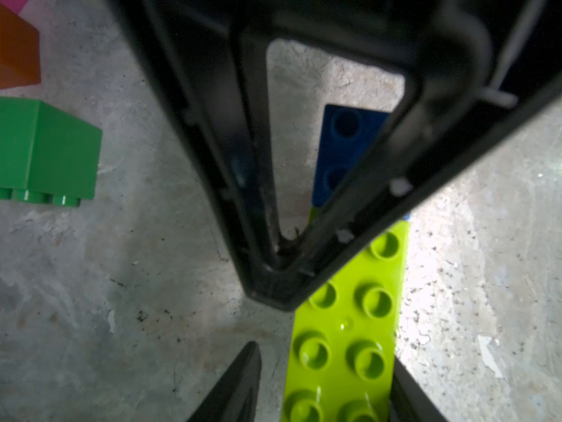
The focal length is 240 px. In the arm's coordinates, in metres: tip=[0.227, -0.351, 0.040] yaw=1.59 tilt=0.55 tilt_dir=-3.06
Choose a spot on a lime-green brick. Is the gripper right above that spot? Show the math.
Lime-green brick: pixel (40, 145)
Going straight down, the gripper lands at: (315, 349)
Error right in the picture ≈ -0.127 m
Error up in the picture ≈ 0.082 m
Picture right, in the arm's axes = (cos(yaw), sin(yaw)) = (cos(1.59), sin(1.59)) = (-0.019, 1.000)
Picture up, in the arm's axes = (-sin(yaw), cos(yaw)) = (-1.000, -0.019)
Move = error right · picture right + error up · picture up = -0.127 · (-0.019, 1.000) + 0.082 · (-1.000, -0.019) = (-0.080, -0.129) m
Goal = tip + move = (0.227, -0.351) + (-0.080, -0.129) = (0.147, -0.480) m
Length of the move = √((-0.080)² + (-0.129)²) = 0.152 m
Lined up (within 0.02 m)? 0.152 ≥ 0.02, so no
